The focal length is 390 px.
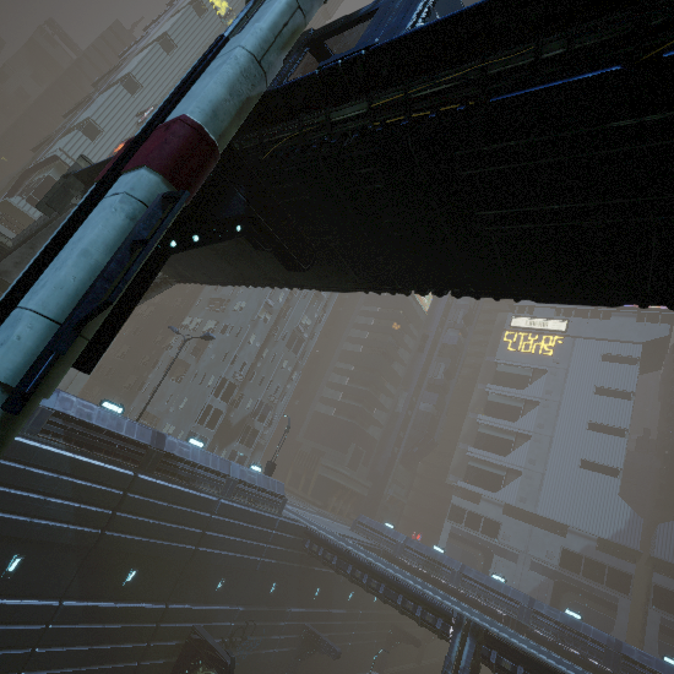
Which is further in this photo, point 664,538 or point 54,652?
point 664,538

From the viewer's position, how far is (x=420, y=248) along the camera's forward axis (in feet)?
26.7

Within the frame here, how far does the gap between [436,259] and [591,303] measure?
3002 millimetres

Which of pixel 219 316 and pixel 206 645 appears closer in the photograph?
pixel 206 645

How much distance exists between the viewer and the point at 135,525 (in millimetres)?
19790

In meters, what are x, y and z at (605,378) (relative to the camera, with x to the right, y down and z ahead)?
(42.49, 6.51, 62.38)

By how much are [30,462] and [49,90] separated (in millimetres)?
89895

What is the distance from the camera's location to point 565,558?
53.5 m

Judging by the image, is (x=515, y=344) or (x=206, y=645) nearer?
(x=206, y=645)

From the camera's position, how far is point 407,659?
1965 inches

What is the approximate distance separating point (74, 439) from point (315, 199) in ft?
54.9

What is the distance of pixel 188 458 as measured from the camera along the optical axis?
22.4 m

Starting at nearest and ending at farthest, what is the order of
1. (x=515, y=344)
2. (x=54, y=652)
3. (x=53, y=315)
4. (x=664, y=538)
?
(x=53, y=315), (x=54, y=652), (x=664, y=538), (x=515, y=344)

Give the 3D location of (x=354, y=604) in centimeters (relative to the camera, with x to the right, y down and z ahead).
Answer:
(171, 2613, 3810)

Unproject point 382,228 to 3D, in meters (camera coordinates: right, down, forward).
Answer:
(0.94, -2.22, 8.06)

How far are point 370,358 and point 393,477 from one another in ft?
66.8

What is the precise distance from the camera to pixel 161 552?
21080 millimetres

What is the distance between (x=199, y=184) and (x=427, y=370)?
69415 millimetres

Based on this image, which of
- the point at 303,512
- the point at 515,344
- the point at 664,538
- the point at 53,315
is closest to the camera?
the point at 53,315

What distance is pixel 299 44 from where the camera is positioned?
9.08 meters

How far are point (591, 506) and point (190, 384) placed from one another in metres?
56.0

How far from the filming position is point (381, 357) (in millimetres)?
64993

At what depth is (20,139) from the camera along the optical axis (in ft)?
238
